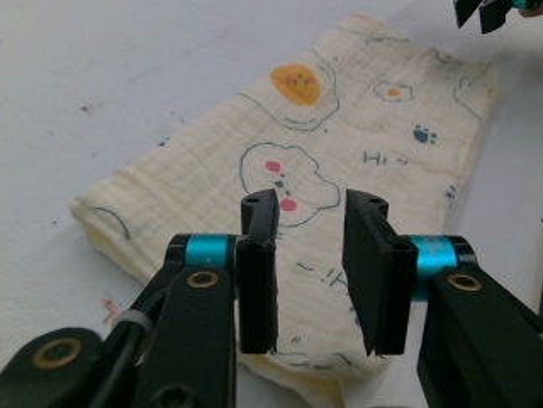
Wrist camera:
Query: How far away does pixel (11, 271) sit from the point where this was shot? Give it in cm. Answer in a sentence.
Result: From the viewpoint of this photo, pixel (11, 271) is 15.2cm away.
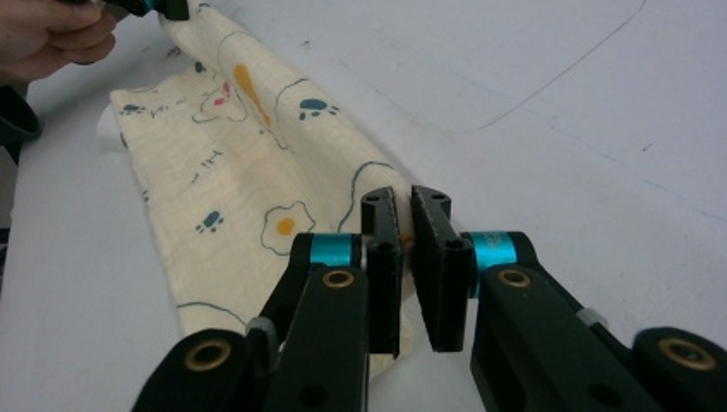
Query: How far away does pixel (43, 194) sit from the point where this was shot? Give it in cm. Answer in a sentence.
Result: From the viewpoint of this photo, pixel (43, 194) is 28.4cm away.
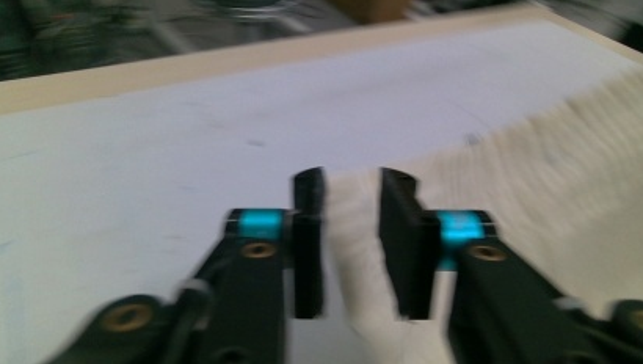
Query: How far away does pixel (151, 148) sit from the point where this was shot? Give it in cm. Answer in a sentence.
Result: From the viewpoint of this photo, pixel (151, 148) is 22.7cm away.
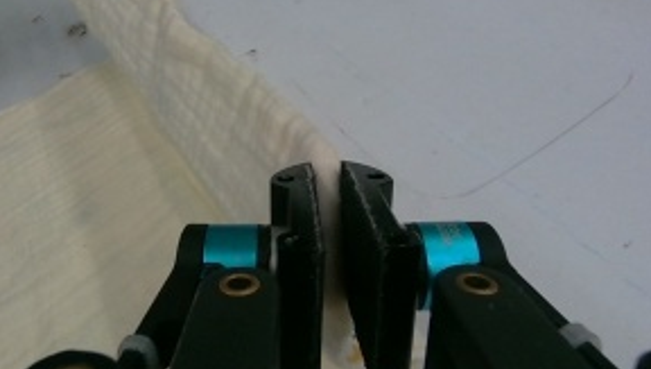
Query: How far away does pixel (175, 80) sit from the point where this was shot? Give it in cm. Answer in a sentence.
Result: From the viewpoint of this photo, pixel (175, 80) is 19.9cm away.
